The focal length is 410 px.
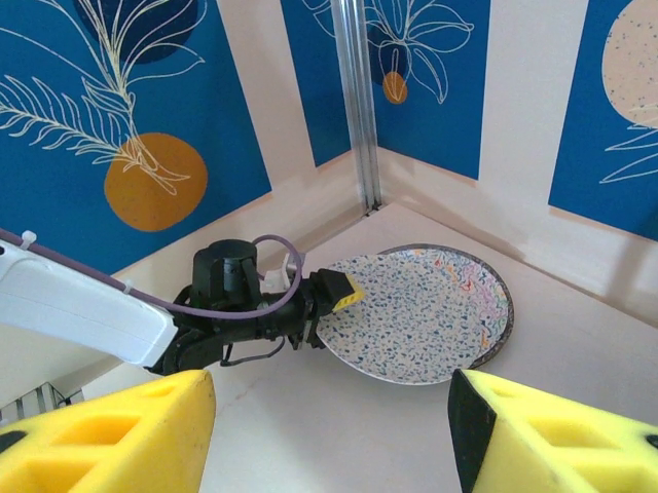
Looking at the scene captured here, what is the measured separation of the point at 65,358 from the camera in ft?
2.20

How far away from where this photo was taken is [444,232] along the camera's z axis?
80.0 cm

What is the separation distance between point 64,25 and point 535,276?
768 mm

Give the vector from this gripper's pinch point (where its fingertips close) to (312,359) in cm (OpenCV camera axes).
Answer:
(-2.4, 14.0, 52.2)

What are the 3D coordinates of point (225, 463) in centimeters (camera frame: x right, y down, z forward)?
(-13.0, 27.8, 51.3)

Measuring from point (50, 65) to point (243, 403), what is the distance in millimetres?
513

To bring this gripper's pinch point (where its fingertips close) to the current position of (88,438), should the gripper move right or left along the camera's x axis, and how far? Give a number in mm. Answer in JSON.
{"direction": "left", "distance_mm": 43}

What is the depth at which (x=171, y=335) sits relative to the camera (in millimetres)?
393

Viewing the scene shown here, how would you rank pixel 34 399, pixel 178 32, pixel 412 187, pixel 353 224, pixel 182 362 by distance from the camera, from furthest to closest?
pixel 353 224, pixel 412 187, pixel 34 399, pixel 178 32, pixel 182 362

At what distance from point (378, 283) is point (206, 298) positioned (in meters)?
0.29

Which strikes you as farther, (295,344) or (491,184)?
(491,184)

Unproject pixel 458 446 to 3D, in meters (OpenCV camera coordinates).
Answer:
(0.029, 0.045, 0.089)

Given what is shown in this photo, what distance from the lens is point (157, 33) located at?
1.842ft

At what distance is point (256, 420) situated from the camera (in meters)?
0.55

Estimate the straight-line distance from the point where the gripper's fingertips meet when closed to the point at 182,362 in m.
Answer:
0.36

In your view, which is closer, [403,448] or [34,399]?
[403,448]

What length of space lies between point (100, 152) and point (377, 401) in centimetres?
52.5

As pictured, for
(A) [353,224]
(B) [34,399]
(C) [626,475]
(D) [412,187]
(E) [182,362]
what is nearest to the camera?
(C) [626,475]

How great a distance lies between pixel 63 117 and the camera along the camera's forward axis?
0.53 m

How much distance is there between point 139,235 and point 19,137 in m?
0.21

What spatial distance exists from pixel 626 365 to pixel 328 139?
0.62 metres

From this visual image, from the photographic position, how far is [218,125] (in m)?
0.67

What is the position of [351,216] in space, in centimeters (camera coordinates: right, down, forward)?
(5.7, -7.2, 96.1)

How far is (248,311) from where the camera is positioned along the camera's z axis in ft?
1.49

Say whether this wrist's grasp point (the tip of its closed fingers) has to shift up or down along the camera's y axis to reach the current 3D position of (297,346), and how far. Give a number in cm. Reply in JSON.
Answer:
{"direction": "down", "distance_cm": 10.1}

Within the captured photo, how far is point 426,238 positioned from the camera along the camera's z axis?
31.31 inches

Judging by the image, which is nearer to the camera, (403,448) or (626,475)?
(626,475)
